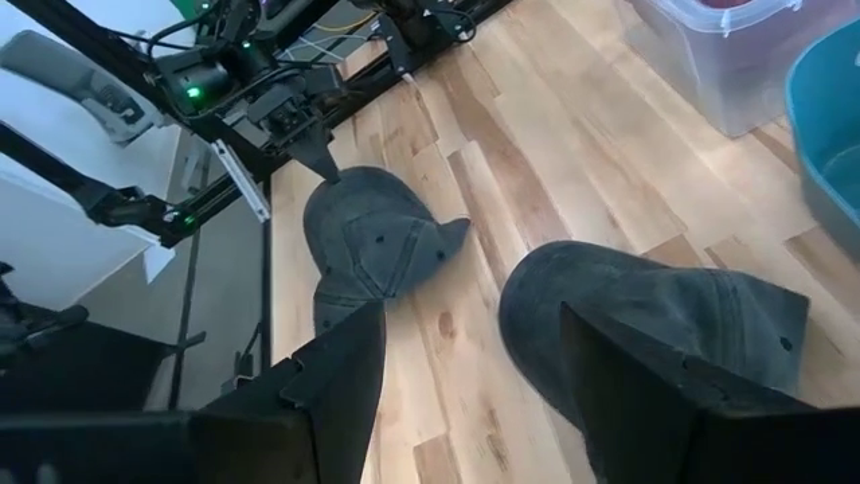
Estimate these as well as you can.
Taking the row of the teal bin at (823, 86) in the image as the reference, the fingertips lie below it.
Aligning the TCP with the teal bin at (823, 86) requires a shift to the right.
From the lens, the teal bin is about 284 millimeters away.
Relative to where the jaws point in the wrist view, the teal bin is 52 millimeters up.
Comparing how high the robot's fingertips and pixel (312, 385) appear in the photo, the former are higher.
